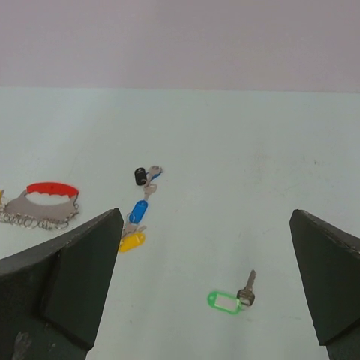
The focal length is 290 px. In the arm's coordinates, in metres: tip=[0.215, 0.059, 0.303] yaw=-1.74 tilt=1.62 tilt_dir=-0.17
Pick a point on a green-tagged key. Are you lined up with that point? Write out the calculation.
Green-tagged key: at (225, 301)
Going straight down, the gripper lands at: (233, 350)
Error right in the image ≈ -0.008 m
Error up in the image ≈ 0.061 m
Image right, in the arm's axes = (cos(yaw), sin(yaw)) = (cos(-1.74), sin(-1.74)) = (-0.168, -0.986)
Image up, in the arm's axes = (-sin(yaw), cos(yaw)) = (0.986, -0.168)
Move = error right · image right + error up · image up = -0.008 · (-0.168, -0.986) + 0.061 · (0.986, -0.168) = (0.061, -0.002) m
Goal = tip + move = (0.215, 0.059) + (0.061, -0.002) = (0.276, 0.057) m
Length of the move = √(0.061² + (-0.002)²) = 0.061 m
Lined up (within 0.02 m)? 0.061 ≥ 0.02, so no
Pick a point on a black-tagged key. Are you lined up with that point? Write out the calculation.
Black-tagged key: at (140, 176)
Going straight down, the gripper lands at: (233, 350)
Error right in the image ≈ -0.163 m
Error up in the image ≈ 0.299 m
Image right, in the arm's axes = (cos(yaw), sin(yaw)) = (cos(-1.74), sin(-1.74)) = (-0.168, -0.986)
Image up, in the arm's axes = (-sin(yaw), cos(yaw)) = (0.986, -0.168)
Move = error right · image right + error up · image up = -0.163 · (-0.168, -0.986) + 0.299 · (0.986, -0.168) = (0.322, 0.110) m
Goal = tip + move = (0.215, 0.059) + (0.322, 0.110) = (0.537, 0.169) m
Length of the move = √(0.322² + 0.110²) = 0.340 m
Lined up (within 0.02 m)? 0.340 ≥ 0.02, so no
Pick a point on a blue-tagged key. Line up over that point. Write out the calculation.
Blue-tagged key: at (139, 211)
Going straight down, the gripper lands at: (233, 350)
Error right in the image ≈ -0.153 m
Error up in the image ≈ 0.217 m
Image right, in the arm's axes = (cos(yaw), sin(yaw)) = (cos(-1.74), sin(-1.74)) = (-0.168, -0.986)
Image up, in the arm's axes = (-sin(yaw), cos(yaw)) = (0.986, -0.168)
Move = error right · image right + error up · image up = -0.153 · (-0.168, -0.986) + 0.217 · (0.986, -0.168) = (0.240, 0.114) m
Goal = tip + move = (0.215, 0.059) + (0.240, 0.114) = (0.455, 0.173) m
Length of the move = √(0.240² + 0.114²) = 0.266 m
Lined up before the move (within 0.02 m)? 0.266 ≥ 0.02, so no
